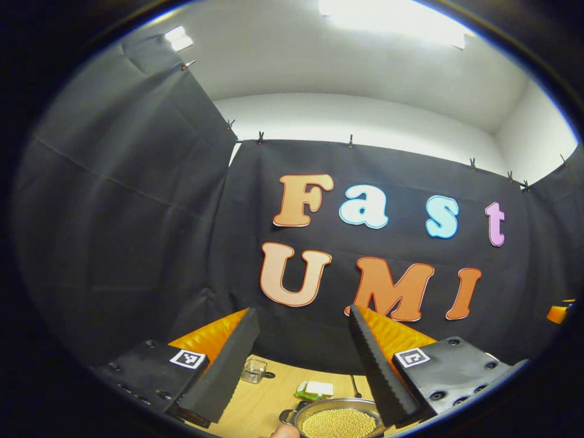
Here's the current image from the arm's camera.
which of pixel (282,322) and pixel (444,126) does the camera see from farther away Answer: Looking at pixel (282,322) and pixel (444,126), the one further back is pixel (444,126).
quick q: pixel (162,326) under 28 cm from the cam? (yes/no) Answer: no
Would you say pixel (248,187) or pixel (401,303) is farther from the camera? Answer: Comparing pixel (401,303) and pixel (248,187), the more distant object is pixel (248,187).
